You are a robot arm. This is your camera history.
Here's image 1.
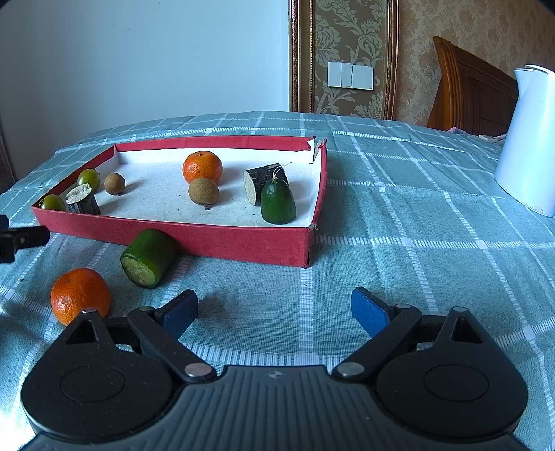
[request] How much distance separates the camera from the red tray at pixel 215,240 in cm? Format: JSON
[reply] {"answer_cm": 17}
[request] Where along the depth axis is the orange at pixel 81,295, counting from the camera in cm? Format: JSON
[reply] {"answer_cm": 12}
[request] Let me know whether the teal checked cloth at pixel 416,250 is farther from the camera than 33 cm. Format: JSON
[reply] {"answer": false}
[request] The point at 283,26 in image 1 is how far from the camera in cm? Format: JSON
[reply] {"answer_cm": 65}
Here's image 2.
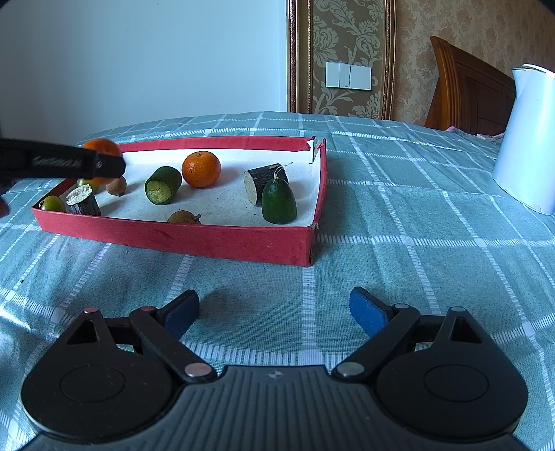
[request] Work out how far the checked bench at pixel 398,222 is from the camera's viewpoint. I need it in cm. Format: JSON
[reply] {"answer_cm": 22}
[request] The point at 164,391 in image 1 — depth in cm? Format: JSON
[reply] {"answer_cm": 5}
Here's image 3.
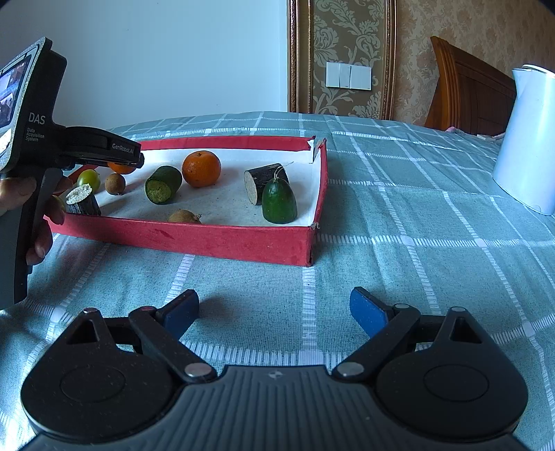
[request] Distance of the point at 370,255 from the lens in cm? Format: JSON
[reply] {"answer_cm": 19}
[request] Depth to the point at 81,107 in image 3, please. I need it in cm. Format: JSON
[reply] {"answer_cm": 67}
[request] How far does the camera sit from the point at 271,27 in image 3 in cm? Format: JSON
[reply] {"answer_cm": 66}
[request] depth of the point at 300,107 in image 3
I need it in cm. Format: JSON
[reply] {"answer_cm": 77}
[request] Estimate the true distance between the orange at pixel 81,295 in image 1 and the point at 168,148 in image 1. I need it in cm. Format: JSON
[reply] {"answer_cm": 27}
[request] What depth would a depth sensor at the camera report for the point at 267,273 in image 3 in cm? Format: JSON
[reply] {"answer_cm": 18}
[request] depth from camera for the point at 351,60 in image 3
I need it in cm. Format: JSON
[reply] {"answer_cm": 71}
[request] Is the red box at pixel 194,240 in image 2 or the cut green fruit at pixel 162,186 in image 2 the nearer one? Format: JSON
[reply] {"answer": "red box"}
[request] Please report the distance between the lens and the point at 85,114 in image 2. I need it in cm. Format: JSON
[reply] {"answer_cm": 69}
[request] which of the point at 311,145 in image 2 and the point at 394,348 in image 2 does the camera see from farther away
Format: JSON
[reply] {"answer": "point at 311,145 in image 2"}
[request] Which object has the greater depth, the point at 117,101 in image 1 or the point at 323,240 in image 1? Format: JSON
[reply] {"answer": "point at 117,101 in image 1"}
